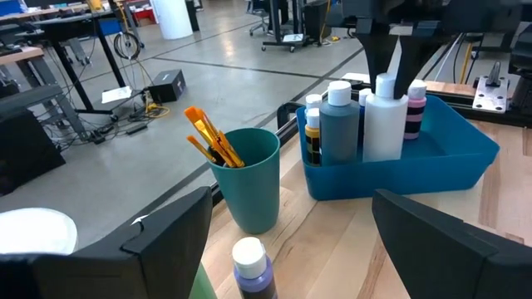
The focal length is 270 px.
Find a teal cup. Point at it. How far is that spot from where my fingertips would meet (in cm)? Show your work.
Where the fingertips would meet: at (293, 199), depth ~ 11.0 cm
Teal cup: at (248, 183), depth ~ 29.0 cm
Forward = object depth - fingertip depth = 29.0 - 11.0 = 18.0 cm
Right of the fingertips ~ -3.2 cm
Down from the fingertips ~ 1.5 cm
Total distance = sqrt(forward**2 + right**2 + down**2) = sqrt(18.0**2 + (-3.2)**2 + 1.5**2) = 18.3 cm
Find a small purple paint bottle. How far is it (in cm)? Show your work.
Location: (253, 269)
Opposite edges: (233, 272), (272, 266)
Size in pixels = sqrt((272 - 233)**2 + (272 - 266)**2) = 39 px
Real size ~ 3.3 cm
Distance = focal length * real size / size in pixels = 270 * 3.3 / 39 = 22.8 cm
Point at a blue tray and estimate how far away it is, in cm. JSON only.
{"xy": [445, 160], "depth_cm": 34.1}
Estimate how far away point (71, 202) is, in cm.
179.6
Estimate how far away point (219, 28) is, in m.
5.775
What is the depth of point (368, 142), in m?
0.354
